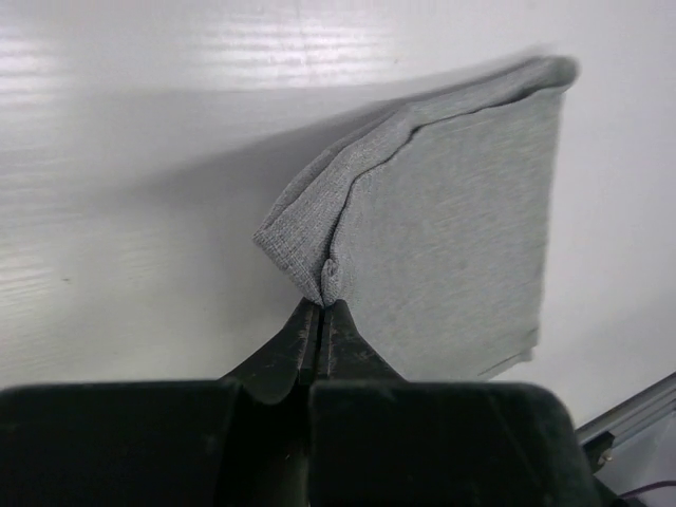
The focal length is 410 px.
### Say how far point <83, 57> is from point <462, 355>. (in centimeters) Just the number.
30.0

### Does point <462, 355> lie farther from the camera than point <52, 121>? Write 1 for yes and 0 for no.
1

### farther from camera: point <104, 232> or point <83, 57>?
point <104, 232>

### Camera-to-point <503, 187> range, in centimeters? Just the number.
27.2

